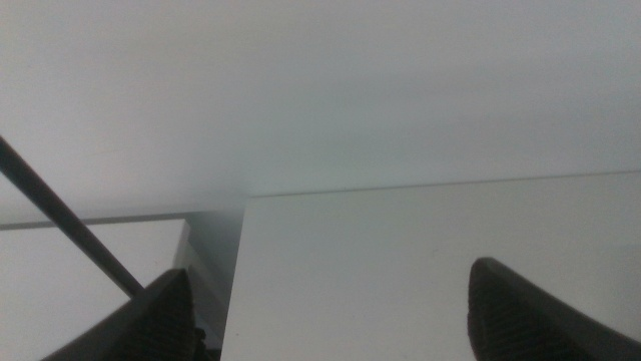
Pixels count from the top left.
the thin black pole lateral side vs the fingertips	Left
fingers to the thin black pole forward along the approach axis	0.225 m
